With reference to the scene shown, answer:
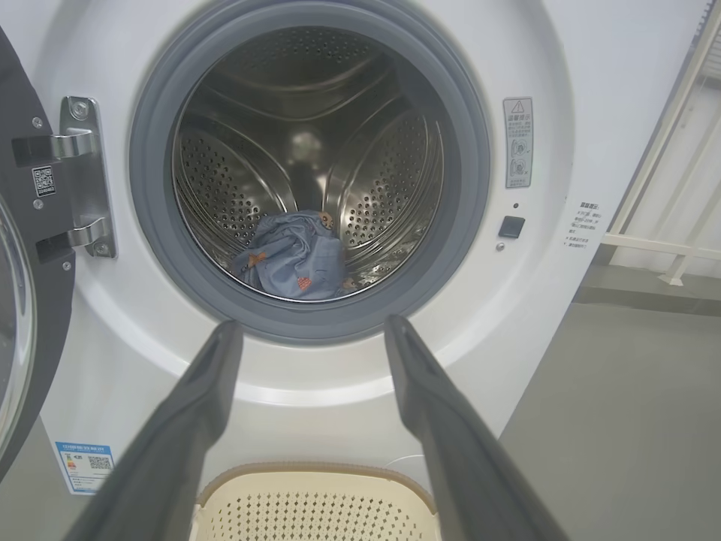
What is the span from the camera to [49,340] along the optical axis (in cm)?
26.6

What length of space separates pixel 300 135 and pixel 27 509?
0.699 m

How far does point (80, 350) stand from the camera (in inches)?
13.73

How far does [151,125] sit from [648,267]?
1.883m

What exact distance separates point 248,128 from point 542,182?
47.8cm

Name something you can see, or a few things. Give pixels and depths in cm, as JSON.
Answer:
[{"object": "metal hinge", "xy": [80, 177], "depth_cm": 29.1}]

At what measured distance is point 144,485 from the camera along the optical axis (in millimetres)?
55

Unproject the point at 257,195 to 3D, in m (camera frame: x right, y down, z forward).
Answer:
(-0.192, -0.141, 0.685)

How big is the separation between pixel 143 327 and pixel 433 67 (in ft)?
1.222

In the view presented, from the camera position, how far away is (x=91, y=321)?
33.7cm

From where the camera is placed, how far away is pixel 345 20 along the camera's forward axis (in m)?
0.287

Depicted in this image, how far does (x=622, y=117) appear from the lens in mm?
342

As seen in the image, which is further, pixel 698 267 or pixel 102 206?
pixel 698 267

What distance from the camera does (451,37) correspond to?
1.010 feet

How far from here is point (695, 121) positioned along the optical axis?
4.345 ft

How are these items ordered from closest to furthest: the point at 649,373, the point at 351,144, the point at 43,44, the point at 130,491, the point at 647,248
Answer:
the point at 130,491 → the point at 43,44 → the point at 351,144 → the point at 649,373 → the point at 647,248

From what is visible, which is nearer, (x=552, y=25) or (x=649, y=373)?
(x=552, y=25)

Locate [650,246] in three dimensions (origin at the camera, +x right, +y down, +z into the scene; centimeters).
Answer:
(111.5, -9.3, 149.4)
